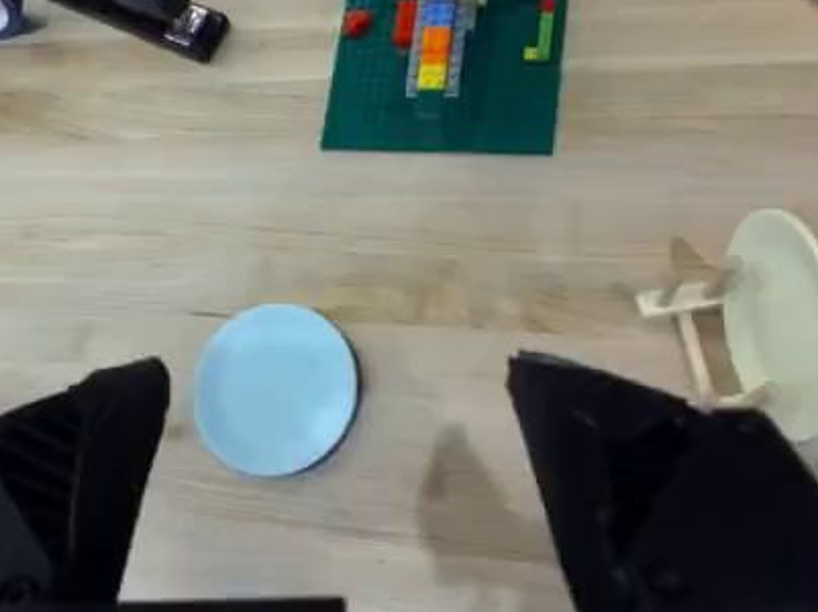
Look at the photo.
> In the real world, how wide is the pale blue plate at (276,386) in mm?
I'd estimate 114 mm.
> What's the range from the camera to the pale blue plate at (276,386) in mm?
Close to 492 mm.
